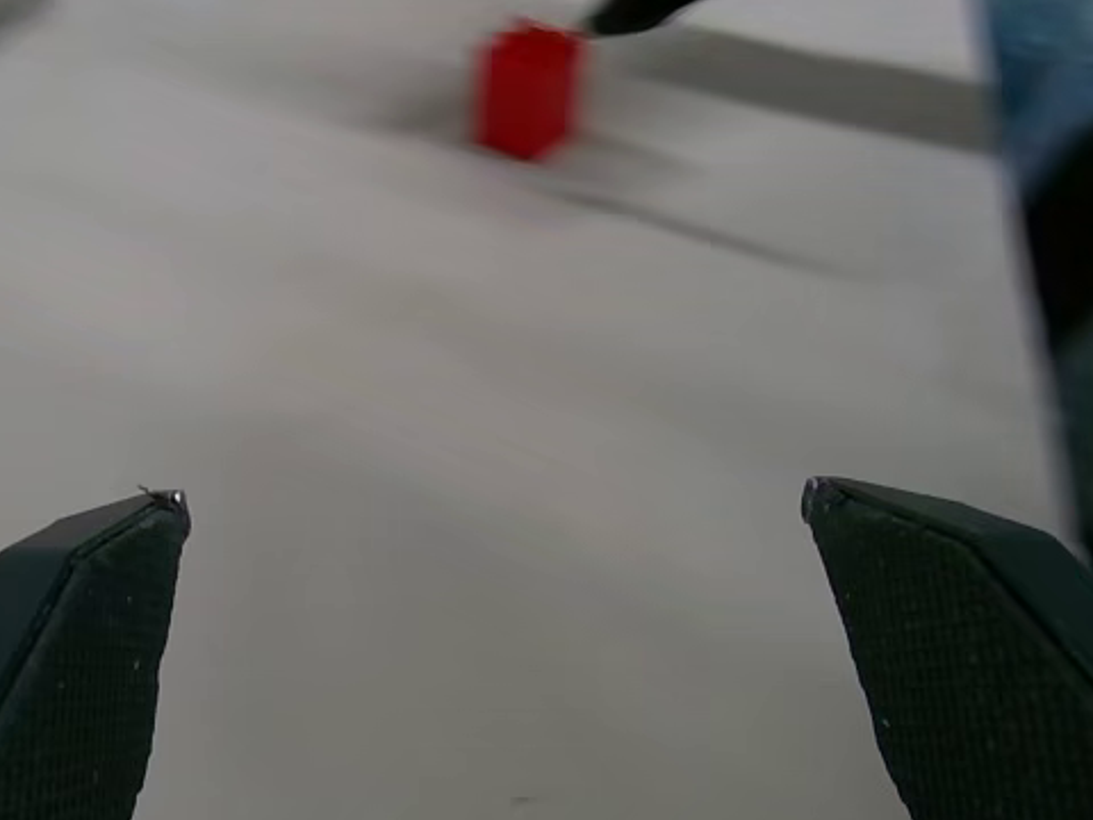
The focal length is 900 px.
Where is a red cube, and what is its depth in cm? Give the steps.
Location: (527, 85)
Edges: (475, 83), (576, 96)
Apparent size = sqrt((576 - 475)^2 + (96 - 83)^2) = 102 px
Physical size ≈ 3.6 cm
Depth = focal length * physical size / apparent size = 900 * 3.6 / 102 = 31.8 cm
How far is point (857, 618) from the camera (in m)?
0.093
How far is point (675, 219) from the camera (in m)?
0.306
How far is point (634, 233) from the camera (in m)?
0.300
